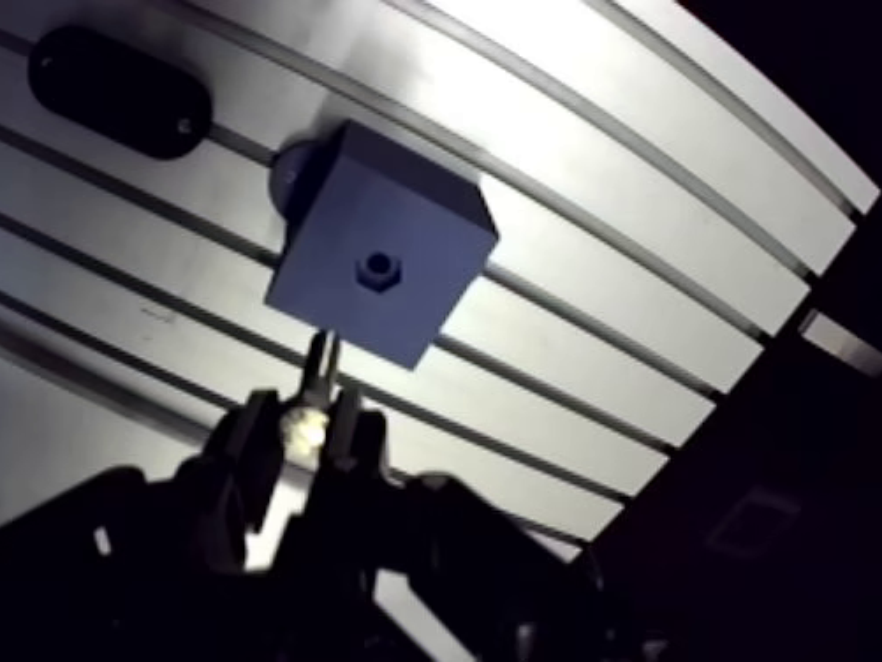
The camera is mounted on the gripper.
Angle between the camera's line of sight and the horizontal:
60°
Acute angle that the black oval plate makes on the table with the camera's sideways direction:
33°
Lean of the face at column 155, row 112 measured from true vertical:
80°
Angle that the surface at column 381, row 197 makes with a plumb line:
85°
